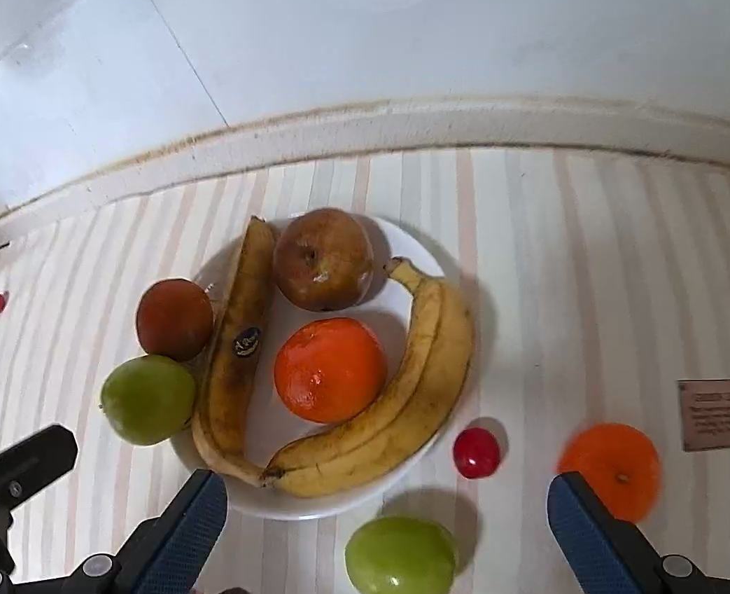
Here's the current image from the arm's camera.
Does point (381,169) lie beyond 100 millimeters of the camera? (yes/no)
yes
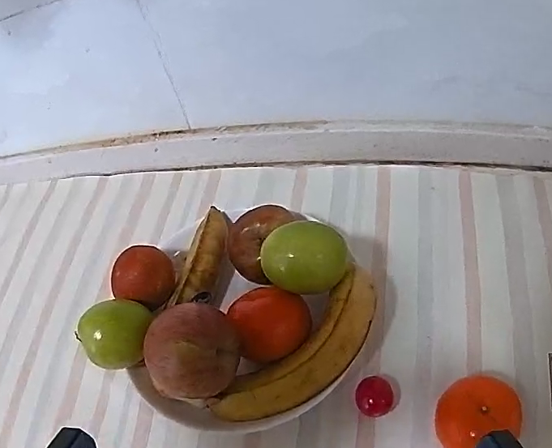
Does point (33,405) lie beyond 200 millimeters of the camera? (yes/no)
yes
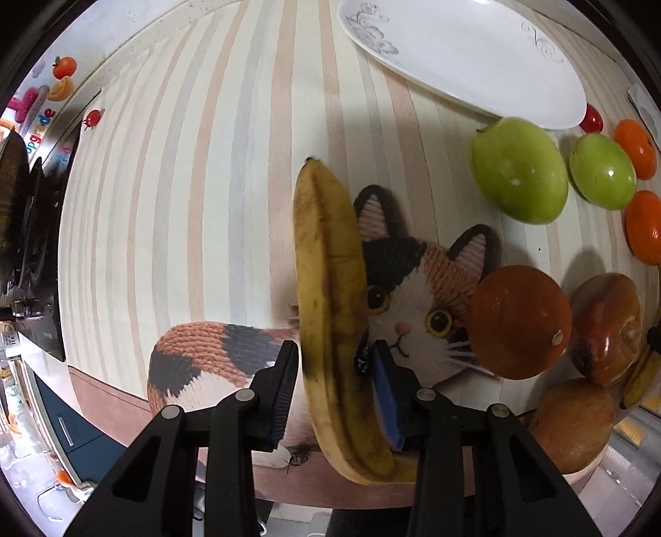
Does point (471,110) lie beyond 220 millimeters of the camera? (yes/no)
no
